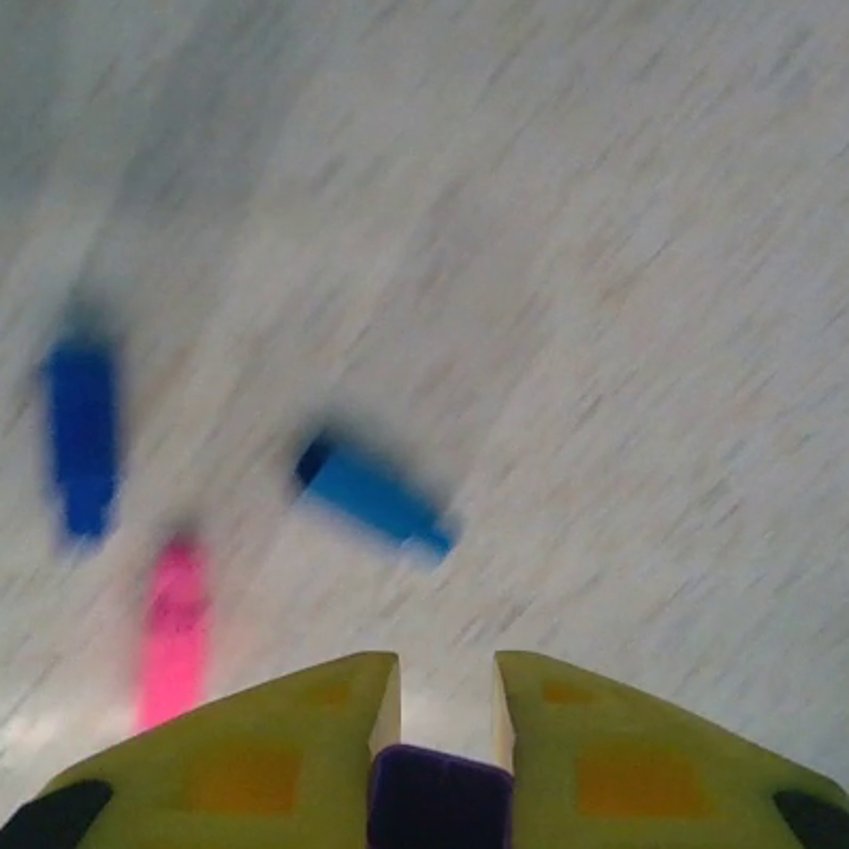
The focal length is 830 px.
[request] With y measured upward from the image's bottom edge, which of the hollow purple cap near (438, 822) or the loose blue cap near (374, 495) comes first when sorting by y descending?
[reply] The loose blue cap.
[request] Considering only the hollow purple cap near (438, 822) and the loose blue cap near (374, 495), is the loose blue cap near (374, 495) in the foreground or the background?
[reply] The background.
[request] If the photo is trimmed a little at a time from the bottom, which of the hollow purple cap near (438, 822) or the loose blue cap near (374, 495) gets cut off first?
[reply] The hollow purple cap.
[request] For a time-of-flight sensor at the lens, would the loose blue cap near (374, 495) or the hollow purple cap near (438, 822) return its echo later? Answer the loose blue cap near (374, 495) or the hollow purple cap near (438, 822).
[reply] The loose blue cap.
